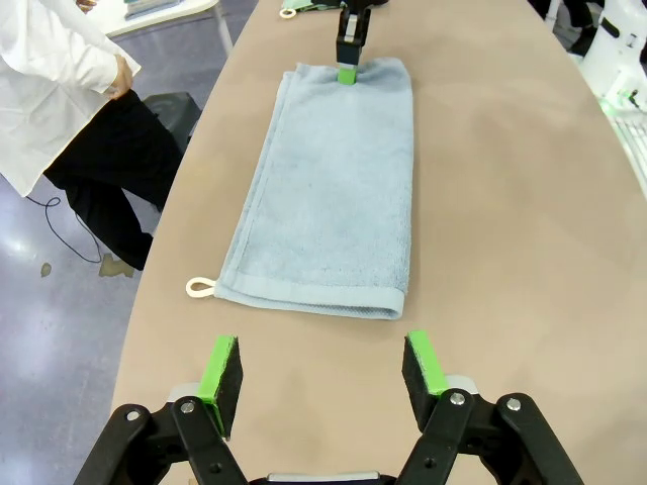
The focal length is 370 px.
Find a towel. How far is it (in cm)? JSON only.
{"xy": [321, 241], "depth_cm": 34.7}
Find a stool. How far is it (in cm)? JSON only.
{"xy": [176, 110], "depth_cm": 119.8}
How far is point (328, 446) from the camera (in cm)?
25.9
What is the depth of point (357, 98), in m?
0.443
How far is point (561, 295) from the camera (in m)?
0.295
